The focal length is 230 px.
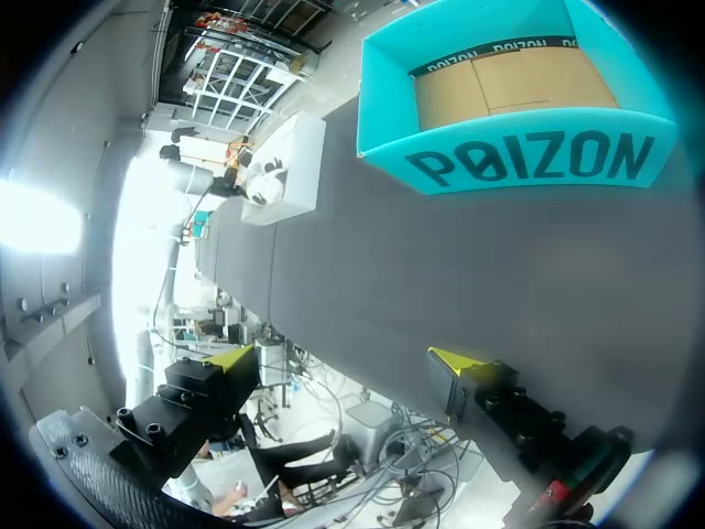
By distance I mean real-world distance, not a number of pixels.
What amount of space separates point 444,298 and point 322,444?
170.0 cm

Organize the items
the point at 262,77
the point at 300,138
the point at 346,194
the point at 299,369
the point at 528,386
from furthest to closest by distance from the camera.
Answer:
the point at 262,77
the point at 299,369
the point at 300,138
the point at 346,194
the point at 528,386

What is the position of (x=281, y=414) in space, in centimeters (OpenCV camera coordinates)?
(-78.2, 181.5, 237.4)

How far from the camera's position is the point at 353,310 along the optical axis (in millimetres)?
476

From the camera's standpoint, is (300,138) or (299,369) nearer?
(300,138)

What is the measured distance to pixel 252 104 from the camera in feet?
10.597

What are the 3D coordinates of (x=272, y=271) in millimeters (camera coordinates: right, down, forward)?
(-254, 15, 790)

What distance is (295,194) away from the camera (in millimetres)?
569

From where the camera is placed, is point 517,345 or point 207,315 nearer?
point 517,345

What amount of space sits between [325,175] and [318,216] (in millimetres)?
112

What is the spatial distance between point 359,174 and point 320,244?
0.649ft

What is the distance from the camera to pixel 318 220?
0.588 m

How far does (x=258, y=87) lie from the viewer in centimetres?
312.0

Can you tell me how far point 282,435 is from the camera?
236.9 centimetres

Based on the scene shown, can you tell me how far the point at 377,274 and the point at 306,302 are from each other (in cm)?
25.4

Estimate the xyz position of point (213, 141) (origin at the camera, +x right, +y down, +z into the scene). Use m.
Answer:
(-2.883, -2.749, 3.954)

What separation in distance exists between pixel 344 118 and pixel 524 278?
1.875 feet

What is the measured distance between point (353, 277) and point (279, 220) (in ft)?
1.381

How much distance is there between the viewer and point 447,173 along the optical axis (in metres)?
0.262

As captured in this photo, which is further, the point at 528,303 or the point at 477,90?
the point at 477,90

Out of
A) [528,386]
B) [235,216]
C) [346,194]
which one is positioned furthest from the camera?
[235,216]

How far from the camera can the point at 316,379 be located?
1.843 m

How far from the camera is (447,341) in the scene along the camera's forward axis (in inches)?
12.48
